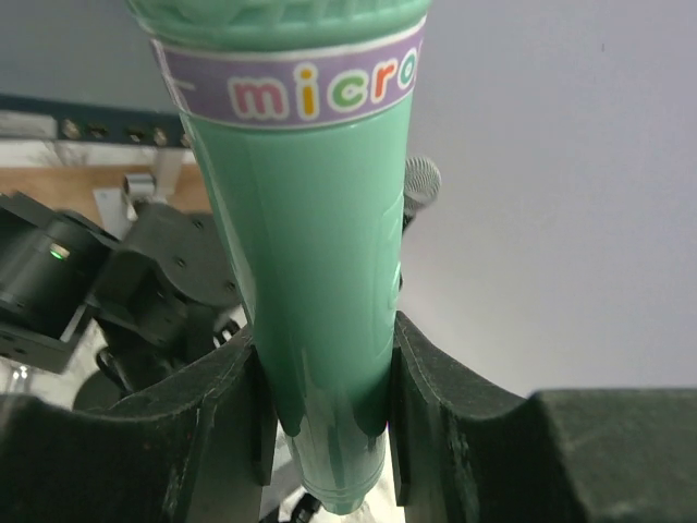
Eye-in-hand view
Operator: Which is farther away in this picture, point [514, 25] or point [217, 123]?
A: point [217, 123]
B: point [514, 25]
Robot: B
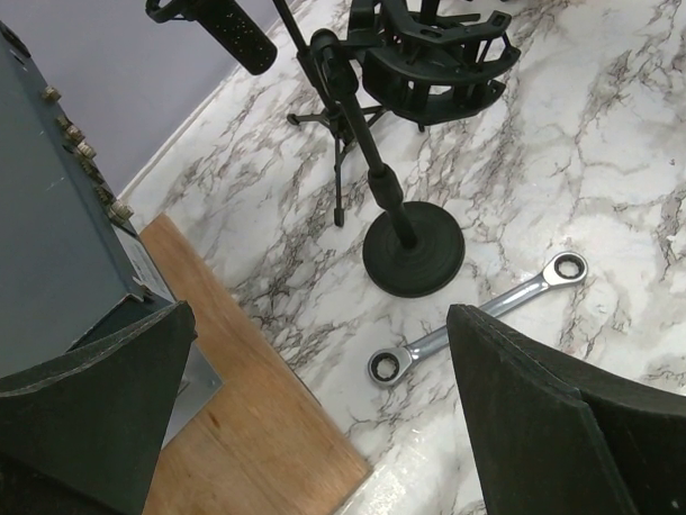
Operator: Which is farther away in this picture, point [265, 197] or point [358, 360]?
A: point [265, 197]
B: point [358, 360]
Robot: A
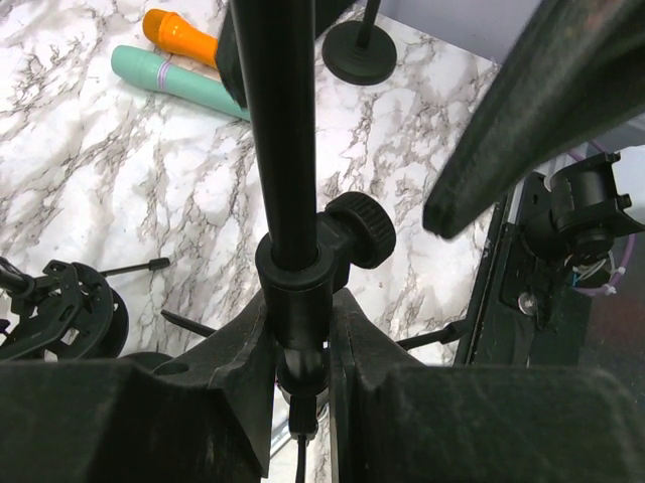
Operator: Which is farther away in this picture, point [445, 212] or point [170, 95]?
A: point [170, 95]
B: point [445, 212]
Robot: A
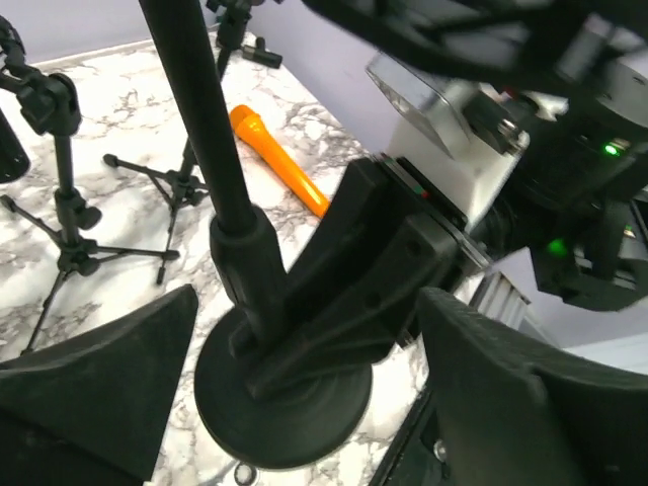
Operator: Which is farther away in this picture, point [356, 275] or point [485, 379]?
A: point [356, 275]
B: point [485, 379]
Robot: A
